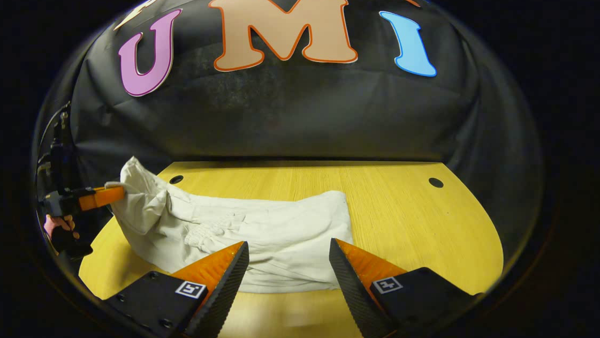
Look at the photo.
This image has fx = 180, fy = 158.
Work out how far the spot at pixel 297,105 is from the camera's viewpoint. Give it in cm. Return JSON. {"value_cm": 41.9}
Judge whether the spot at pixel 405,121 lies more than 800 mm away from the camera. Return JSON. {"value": false}
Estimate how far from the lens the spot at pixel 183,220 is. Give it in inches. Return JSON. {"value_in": 11.8}
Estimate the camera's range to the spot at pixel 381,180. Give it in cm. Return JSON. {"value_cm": 46.1}
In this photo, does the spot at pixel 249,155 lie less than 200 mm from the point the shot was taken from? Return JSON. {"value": false}
